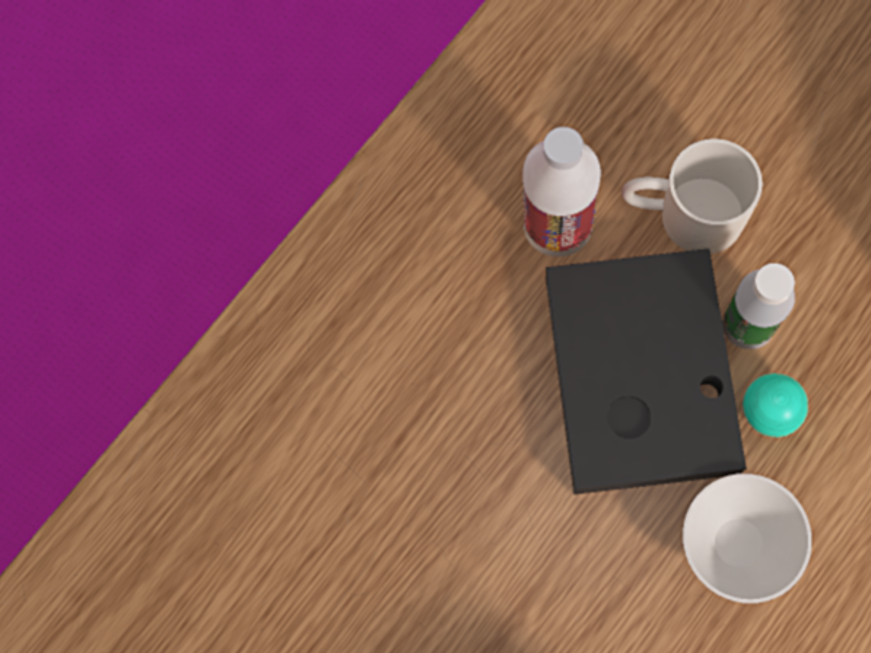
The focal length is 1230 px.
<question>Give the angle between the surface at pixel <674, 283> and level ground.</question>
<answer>~0 deg</answer>
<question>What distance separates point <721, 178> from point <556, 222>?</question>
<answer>~7 inches</answer>
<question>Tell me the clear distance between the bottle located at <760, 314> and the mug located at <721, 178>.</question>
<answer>~2 inches</answer>
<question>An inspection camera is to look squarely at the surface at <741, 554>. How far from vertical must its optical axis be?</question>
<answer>~0 deg</answer>
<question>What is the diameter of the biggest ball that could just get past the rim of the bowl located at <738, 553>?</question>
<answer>~4 inches</answer>
